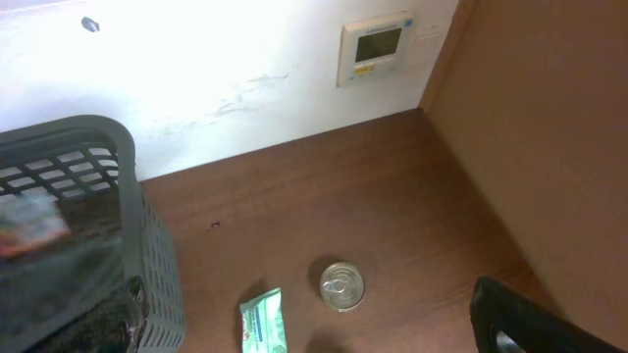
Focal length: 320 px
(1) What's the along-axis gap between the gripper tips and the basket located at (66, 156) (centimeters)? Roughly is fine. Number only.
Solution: 29
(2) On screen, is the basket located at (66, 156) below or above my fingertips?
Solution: above
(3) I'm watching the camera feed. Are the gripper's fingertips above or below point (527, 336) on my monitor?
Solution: above
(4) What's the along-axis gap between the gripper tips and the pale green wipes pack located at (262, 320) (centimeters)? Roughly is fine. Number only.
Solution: 28
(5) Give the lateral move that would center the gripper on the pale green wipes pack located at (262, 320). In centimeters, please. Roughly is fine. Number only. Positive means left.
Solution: +8
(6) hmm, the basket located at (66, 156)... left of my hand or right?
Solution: left
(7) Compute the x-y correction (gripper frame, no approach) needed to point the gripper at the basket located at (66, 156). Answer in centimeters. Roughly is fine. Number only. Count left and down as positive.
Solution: [+31, +7]
